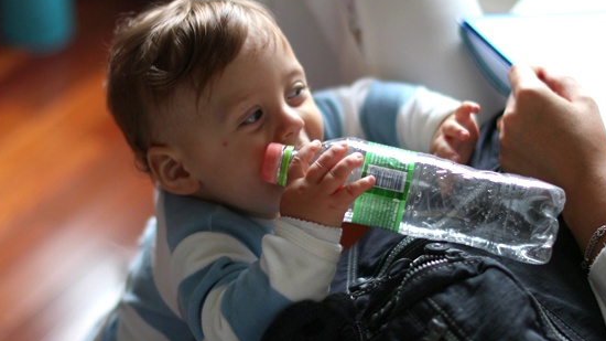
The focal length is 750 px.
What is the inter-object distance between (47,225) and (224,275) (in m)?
0.89

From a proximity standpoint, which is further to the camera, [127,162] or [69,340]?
[127,162]

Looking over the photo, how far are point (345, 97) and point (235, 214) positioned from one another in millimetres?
279

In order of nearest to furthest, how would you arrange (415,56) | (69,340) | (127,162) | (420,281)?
1. (420,281)
2. (415,56)
3. (69,340)
4. (127,162)

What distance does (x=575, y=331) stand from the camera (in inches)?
26.4

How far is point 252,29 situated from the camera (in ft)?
2.70

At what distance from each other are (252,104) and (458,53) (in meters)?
0.33

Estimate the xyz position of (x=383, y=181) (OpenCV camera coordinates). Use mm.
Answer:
(81, 11, 745)

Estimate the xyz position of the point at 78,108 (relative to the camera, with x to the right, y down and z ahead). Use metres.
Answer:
(-0.55, -0.15, 1.84)

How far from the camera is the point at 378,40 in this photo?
3.41 ft

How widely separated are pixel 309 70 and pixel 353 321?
21.5 inches

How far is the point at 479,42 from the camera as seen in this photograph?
3.05 feet

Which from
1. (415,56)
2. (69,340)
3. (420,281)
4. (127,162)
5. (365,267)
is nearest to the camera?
(420,281)

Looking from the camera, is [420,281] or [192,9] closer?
[420,281]

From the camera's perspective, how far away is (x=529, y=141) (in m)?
0.77

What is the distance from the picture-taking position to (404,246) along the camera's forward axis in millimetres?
758

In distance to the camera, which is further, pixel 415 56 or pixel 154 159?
pixel 415 56

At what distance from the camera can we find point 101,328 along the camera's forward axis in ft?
3.32

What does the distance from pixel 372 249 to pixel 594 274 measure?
0.23 meters

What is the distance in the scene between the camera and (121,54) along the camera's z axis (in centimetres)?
84

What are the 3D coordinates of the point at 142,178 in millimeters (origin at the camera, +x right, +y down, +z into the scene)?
(-358, 17, 1676)

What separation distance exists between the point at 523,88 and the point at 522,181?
98 millimetres

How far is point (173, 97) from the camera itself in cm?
80
